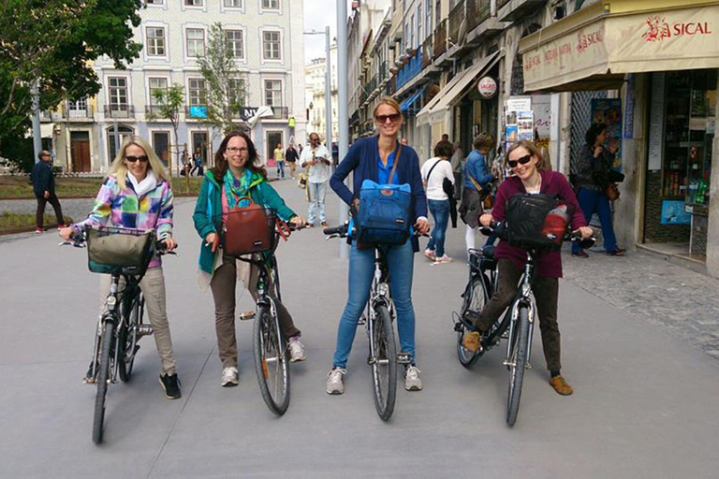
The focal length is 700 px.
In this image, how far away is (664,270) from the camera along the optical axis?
8648mm

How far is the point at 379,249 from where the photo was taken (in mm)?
4484

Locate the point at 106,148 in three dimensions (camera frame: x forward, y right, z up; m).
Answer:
(55.69, -20.01, 7.21)

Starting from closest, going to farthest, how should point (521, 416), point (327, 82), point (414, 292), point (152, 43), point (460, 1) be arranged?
1. point (521, 416)
2. point (414, 292)
3. point (460, 1)
4. point (327, 82)
5. point (152, 43)

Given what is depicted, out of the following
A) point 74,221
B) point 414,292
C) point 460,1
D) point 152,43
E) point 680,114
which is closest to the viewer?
point 414,292

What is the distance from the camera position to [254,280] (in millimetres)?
4820

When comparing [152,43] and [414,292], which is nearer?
[414,292]

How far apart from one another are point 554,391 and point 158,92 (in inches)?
1428

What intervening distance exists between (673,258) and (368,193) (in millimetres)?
6344

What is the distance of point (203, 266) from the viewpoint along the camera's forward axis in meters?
4.62

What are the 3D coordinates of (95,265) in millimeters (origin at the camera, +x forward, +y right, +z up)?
(4059, -1517, -148)

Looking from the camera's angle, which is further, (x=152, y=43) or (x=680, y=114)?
(x=152, y=43)

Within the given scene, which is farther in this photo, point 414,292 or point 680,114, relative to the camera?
point 680,114

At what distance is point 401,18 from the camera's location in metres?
36.6

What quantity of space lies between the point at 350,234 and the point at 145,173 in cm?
139

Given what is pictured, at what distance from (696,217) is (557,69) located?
2556mm

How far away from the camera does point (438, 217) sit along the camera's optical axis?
943cm

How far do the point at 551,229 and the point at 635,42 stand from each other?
13.9 feet

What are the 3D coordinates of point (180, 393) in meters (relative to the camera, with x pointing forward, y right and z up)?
(4.59, -1.17, -1.00)

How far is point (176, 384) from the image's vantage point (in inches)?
181

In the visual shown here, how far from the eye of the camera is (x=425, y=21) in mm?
28703

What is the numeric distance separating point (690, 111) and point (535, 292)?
20.5ft

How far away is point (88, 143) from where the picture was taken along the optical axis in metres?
55.9
